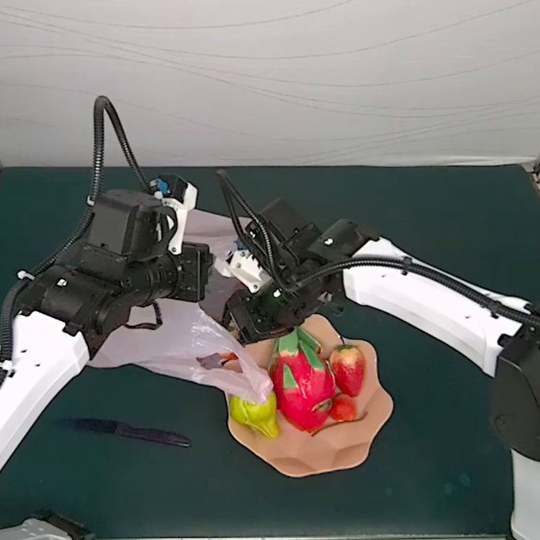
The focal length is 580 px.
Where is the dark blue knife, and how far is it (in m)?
(140, 434), 0.887 m
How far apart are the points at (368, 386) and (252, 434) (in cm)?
19.1
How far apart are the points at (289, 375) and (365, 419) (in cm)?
13.9
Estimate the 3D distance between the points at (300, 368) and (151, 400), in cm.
22.9
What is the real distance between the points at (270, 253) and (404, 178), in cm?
65.6
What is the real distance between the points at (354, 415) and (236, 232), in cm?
33.7
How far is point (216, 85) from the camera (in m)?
1.113
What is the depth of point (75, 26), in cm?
101.9
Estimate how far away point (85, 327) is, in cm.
52.3
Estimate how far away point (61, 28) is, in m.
1.019
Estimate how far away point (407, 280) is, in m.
0.584
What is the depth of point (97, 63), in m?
1.073
